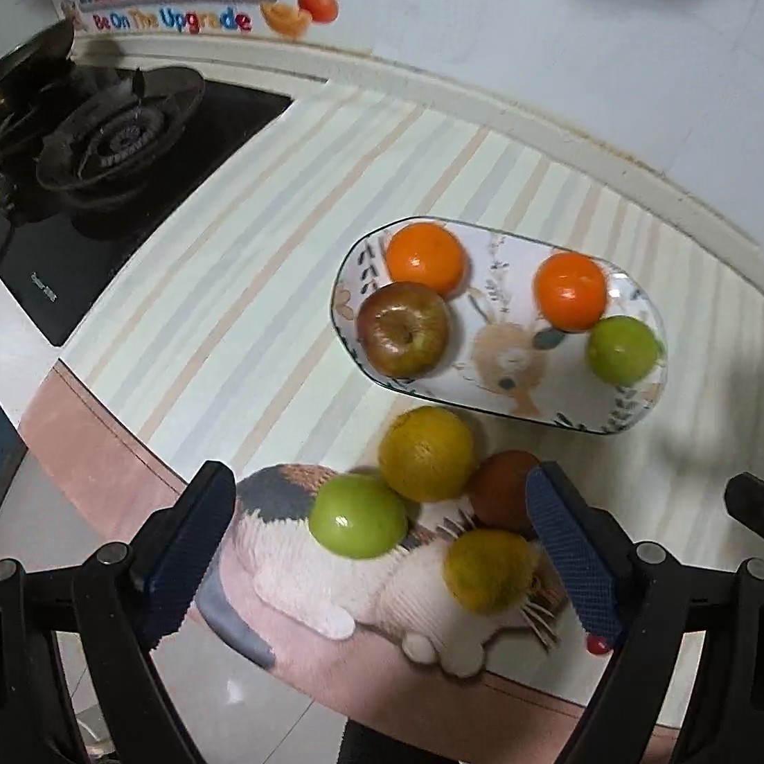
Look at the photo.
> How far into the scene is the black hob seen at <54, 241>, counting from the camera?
Approx. 38.3 cm
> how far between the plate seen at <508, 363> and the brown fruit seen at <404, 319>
Approx. 10.2 cm
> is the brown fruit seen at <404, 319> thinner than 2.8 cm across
No
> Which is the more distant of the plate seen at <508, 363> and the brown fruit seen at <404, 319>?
The plate
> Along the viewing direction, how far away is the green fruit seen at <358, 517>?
Approx. 23.6 cm
